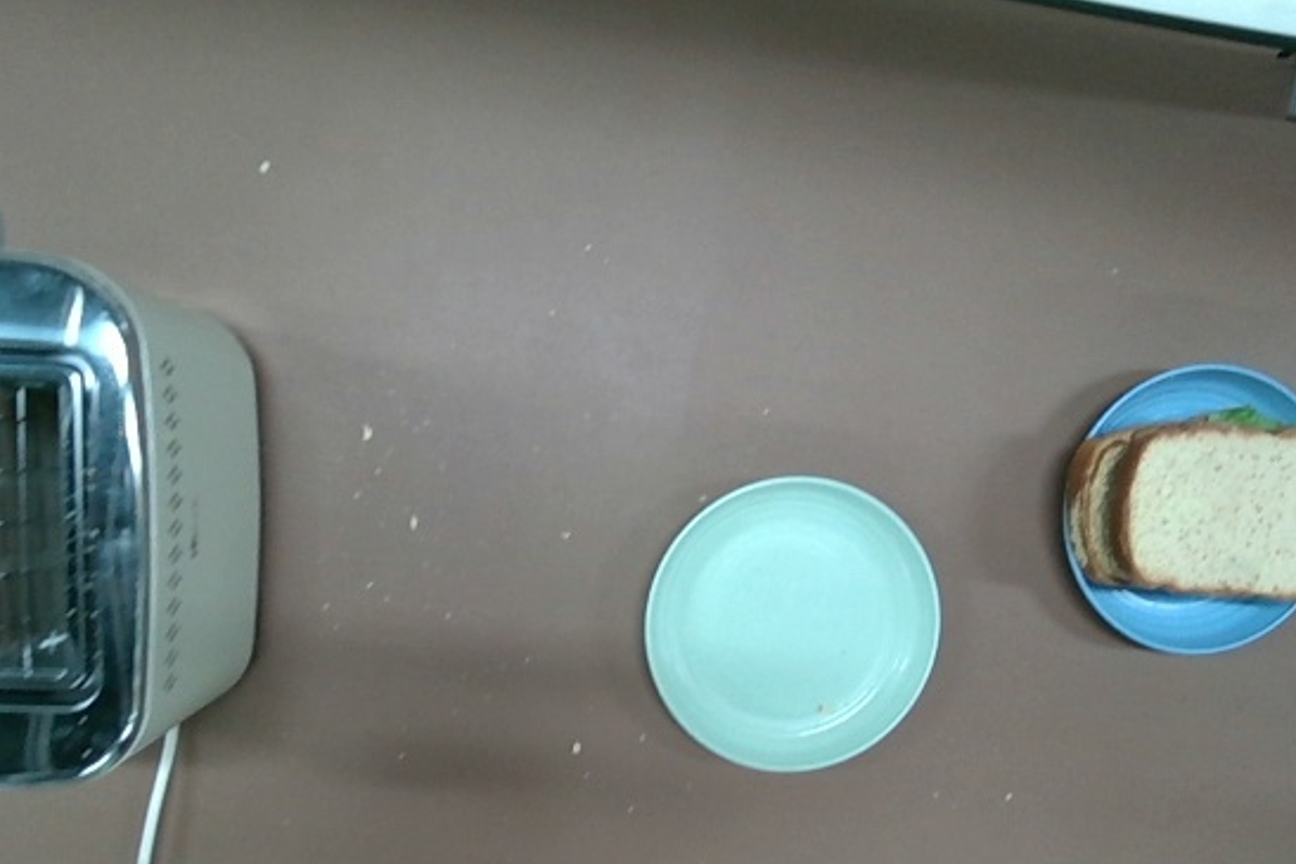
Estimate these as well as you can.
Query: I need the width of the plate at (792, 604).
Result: 20 cm
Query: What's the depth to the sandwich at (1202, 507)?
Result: 58 cm
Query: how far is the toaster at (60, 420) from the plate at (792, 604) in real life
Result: 44 cm
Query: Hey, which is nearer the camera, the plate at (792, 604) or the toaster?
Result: the toaster
